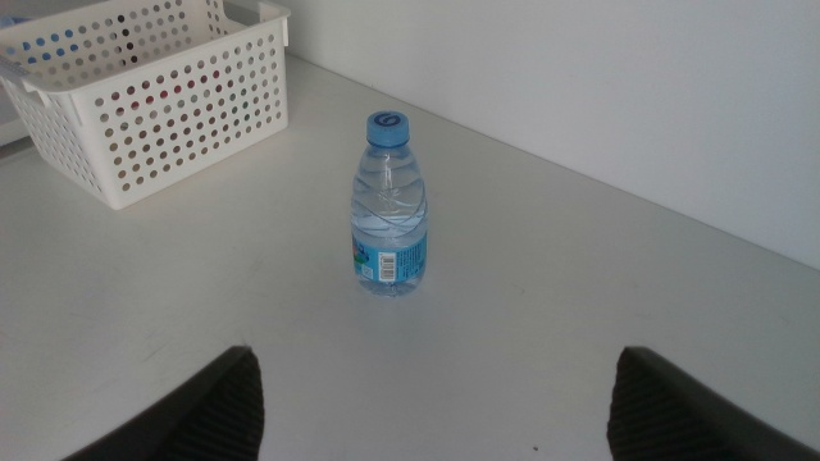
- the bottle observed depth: 45.1 cm
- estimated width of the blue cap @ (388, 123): 3.0 cm
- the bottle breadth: 6.0 cm
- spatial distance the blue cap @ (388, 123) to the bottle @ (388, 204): 6.2 cm
